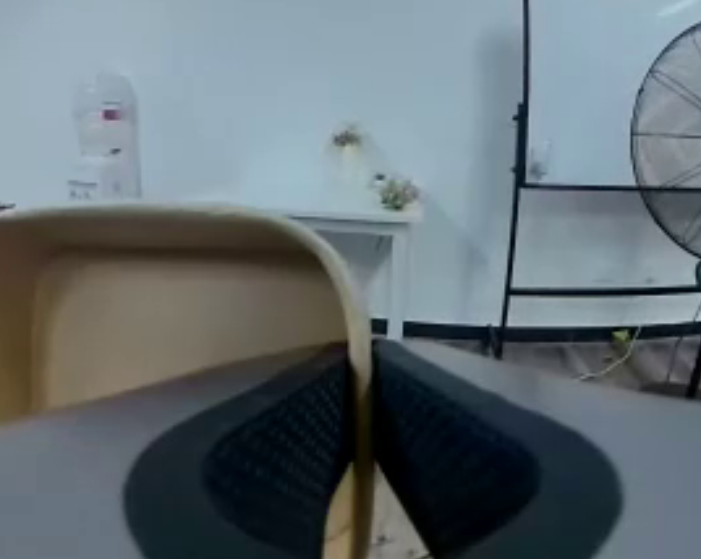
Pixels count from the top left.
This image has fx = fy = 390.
[request] Tell me how far into the scene the container at (142, 314) sits, measured from the camera. In feet, please. Digits only.
[reply] 0.5
[request] What is the distance between the camera and the spot at (103, 280), in feet? Digits only.
[reply] 0.5
[request] Which is the more faraway one, the spot at (142, 343) or the spot at (320, 27)?
[reply] spot at (320, 27)
[request] depth check: the spot at (53, 129) beyond the spot at (404, 126)? (yes/no)
[reply] Yes
[request] Estimate depth: the spot at (160, 16). In feet, please. Digits only.
[reply] 5.7
